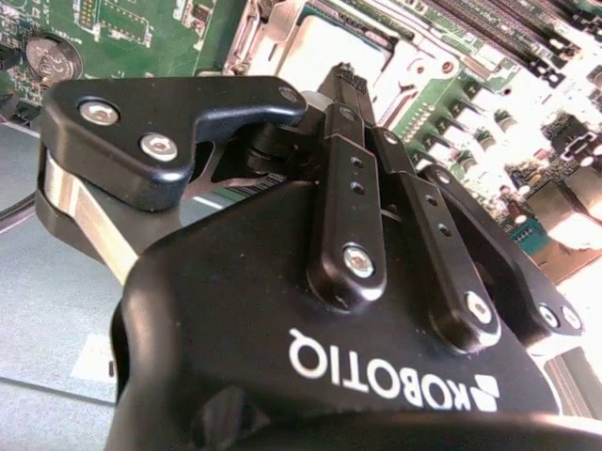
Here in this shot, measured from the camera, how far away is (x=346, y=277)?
6.1 cm

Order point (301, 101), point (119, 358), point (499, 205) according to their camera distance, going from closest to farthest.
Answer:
point (119, 358)
point (301, 101)
point (499, 205)

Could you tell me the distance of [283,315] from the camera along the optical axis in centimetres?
5.7

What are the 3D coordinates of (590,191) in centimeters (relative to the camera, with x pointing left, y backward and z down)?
(-14.6, -18.6, -1.7)

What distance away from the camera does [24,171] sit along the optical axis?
0.573 ft

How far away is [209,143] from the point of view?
0.094 metres

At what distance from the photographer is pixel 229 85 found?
9.7cm

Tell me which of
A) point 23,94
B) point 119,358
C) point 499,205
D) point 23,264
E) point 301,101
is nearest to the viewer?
point 119,358

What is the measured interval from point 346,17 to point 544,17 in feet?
0.257

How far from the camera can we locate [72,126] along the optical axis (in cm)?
6.5

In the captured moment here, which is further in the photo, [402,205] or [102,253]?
[402,205]

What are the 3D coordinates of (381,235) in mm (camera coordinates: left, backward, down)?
(-16, -74, 2)

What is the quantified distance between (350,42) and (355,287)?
0.126 m

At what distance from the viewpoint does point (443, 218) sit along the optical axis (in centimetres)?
8.9

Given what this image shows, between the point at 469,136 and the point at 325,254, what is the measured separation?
0.510ft

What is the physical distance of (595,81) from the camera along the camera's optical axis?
16.5 cm

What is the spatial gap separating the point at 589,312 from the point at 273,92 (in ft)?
0.639

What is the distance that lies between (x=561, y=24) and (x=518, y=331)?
135 mm

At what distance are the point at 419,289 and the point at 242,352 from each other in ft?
0.131

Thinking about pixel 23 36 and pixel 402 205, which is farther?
pixel 23 36

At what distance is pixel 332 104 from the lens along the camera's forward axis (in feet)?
0.378

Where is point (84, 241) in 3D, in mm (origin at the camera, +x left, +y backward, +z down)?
(48, -82, 4)

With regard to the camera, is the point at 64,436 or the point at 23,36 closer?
the point at 64,436
